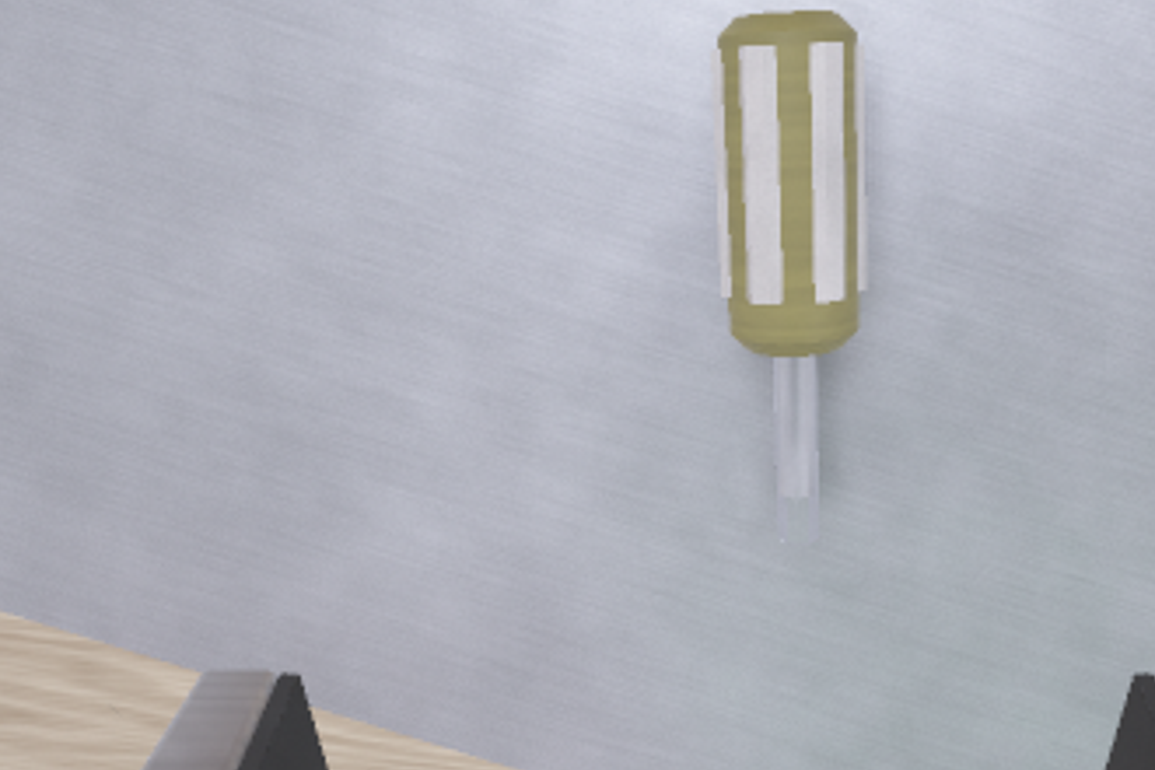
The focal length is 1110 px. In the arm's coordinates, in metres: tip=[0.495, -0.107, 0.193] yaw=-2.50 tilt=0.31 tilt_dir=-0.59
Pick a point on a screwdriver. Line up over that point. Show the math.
Screwdriver: pixel (792, 218)
Where the gripper would land: (776, 441)
Gap right in the picture ≈ 0.003 m
Gap up in the picture ≈ 0.042 m
Picture right, in the arm's axes = (cos(yaw), sin(yaw)) = (cos(-2.50), sin(-2.50)) = (-0.801, -0.598)
Picture up, in the arm's axes = (-sin(yaw), cos(yaw)) = (0.598, -0.801)
Move = gap right × picture right + gap up × picture up = 0.003 × (-0.801, -0.598) + 0.042 × (0.598, -0.801) = (0.023, -0.035) m
Goal = tip + move = (0.495, -0.107) + (0.023, -0.035) = (0.518, -0.142) m
Distance to move = √(0.023² + (-0.035)²) = 0.042 m
Lined up already (within 0.02 m)? 0.042 ≥ 0.02, so no
